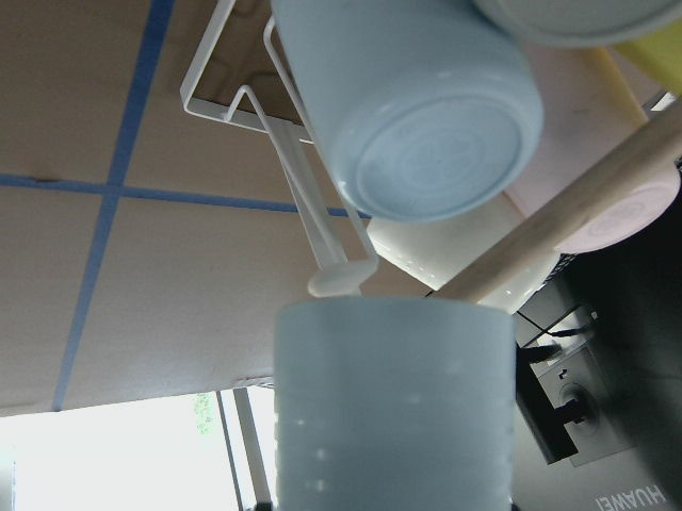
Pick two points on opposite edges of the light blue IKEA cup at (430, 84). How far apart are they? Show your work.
Real span: about 5.7 cm
Opposite edges: (311, 124), (523, 54)
Span in pixels = sqrt((523 - 311)^2 + (124 - 54)^2) = 223 px
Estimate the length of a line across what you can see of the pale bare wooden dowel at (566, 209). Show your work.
Real span: about 1.2 cm
Opposite edges: (556, 196), (580, 226)
Span in pixels = sqrt((580 - 556)^2 + (226 - 196)^2) = 38 px
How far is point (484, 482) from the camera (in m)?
0.103
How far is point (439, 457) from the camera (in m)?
0.099
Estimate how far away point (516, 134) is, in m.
0.125
